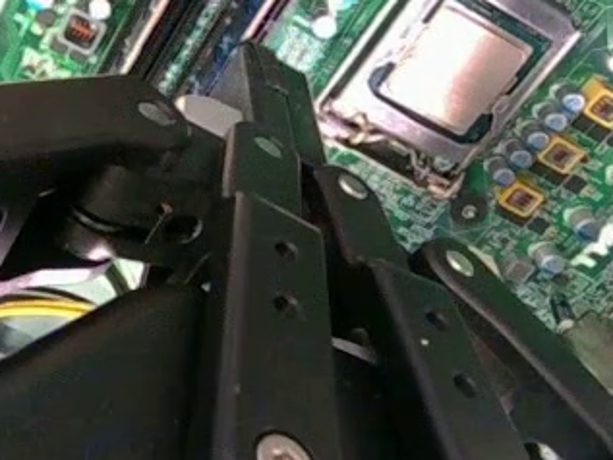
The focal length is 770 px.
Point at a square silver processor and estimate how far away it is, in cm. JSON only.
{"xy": [461, 45], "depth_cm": 21.0}
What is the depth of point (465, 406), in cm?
8.3
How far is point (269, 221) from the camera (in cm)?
9.9
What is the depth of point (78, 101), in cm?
11.2
